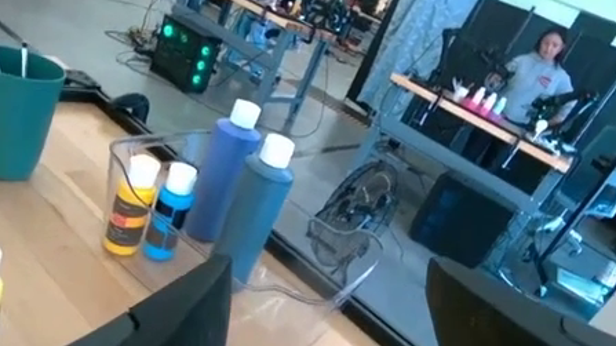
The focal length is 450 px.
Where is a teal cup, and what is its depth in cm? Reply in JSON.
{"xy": [11, 101], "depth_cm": 42.7}
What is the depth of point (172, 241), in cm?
40.5
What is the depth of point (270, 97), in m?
3.720
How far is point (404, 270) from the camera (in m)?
2.463
